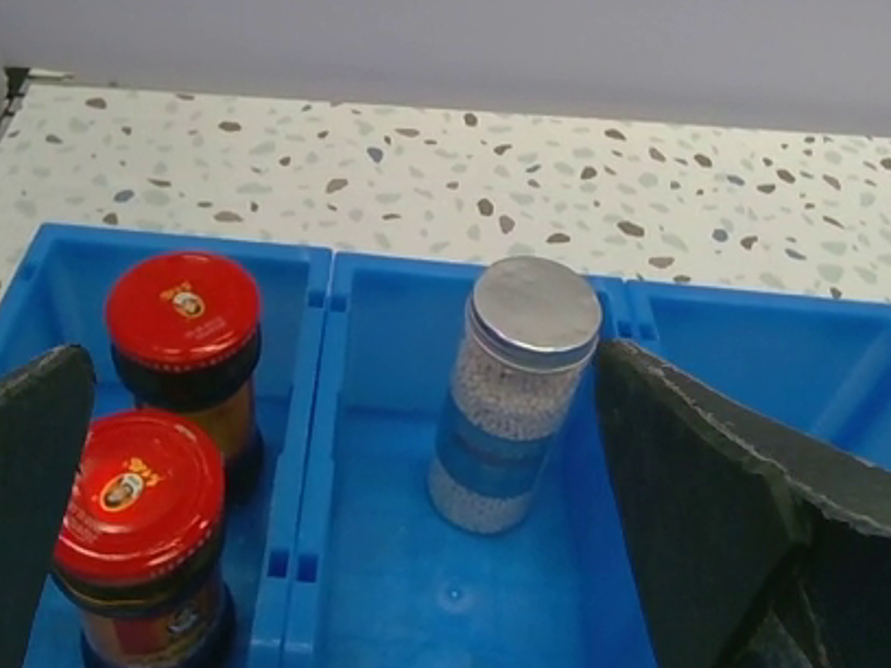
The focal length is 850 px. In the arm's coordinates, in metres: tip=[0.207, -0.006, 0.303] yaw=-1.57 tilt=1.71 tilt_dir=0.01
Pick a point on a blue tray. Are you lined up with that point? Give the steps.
Blue tray: pixel (55, 300)
Spot straight below the gripper: below the picture
Error right in the picture ≈ -0.143 m
Error up in the picture ≈ 0.209 m
Picture right, in the arm's axes = (cos(yaw), sin(yaw)) = (cos(-1.57), sin(-1.57)) = (0.001, -1.000)
Picture up, in the arm's axes = (-sin(yaw), cos(yaw)) = (1.000, 0.001)
Move = error right × picture right + error up × picture up = -0.143 × (0.001, -1.000) + 0.209 × (1.000, 0.001) = (0.209, 0.143) m
Goal = tip + move = (0.207, -0.006) + (0.209, 0.143) = (0.416, 0.137) m
Distance to move = √(0.209² + 0.143²) = 0.253 m
Lined up (within 0.02 m)? 0.253 ≥ 0.02, so no
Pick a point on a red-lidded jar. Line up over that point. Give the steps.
Red-lidded jar: pixel (186, 311)
Spot straight below the gripper: below the picture
Error right in the picture ≈ -0.064 m
Error up in the picture ≈ 0.158 m
Picture right, in the arm's axes = (cos(yaw), sin(yaw)) = (cos(-1.57), sin(-1.57)) = (0.001, -1.000)
Picture up, in the arm's axes = (-sin(yaw), cos(yaw)) = (1.000, 0.001)
Move = error right × picture right + error up × picture up = -0.064 × (0.001, -1.000) + 0.158 × (1.000, 0.001) = (0.158, 0.064) m
Goal = tip + move = (0.207, -0.006) + (0.158, 0.064) = (0.365, 0.058) m
Distance to move = √(0.158² + 0.064²) = 0.170 m
Lined up already (within 0.02 m)? 0.170 ≥ 0.02, so no
